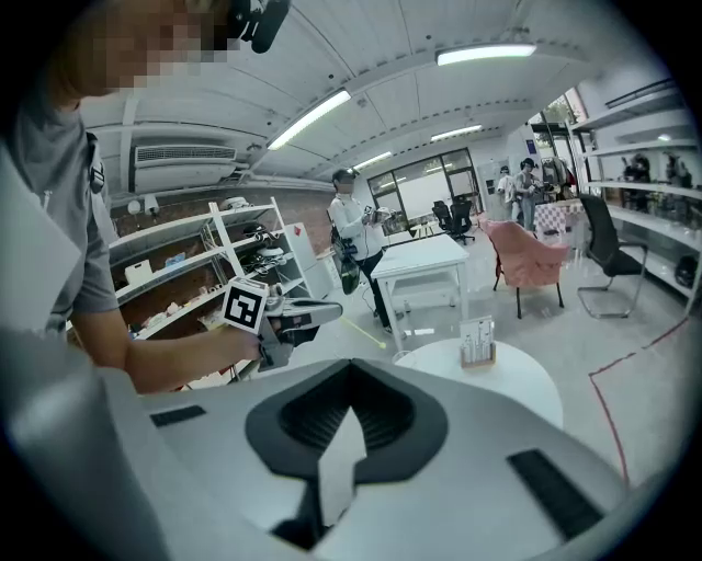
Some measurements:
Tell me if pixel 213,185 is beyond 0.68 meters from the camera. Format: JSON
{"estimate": true}

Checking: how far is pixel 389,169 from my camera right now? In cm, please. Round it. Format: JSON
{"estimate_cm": 378}

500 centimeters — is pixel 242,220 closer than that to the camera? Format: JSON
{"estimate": true}

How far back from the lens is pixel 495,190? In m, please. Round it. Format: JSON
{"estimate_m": 2.84}

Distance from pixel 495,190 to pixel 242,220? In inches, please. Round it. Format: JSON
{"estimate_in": 202}

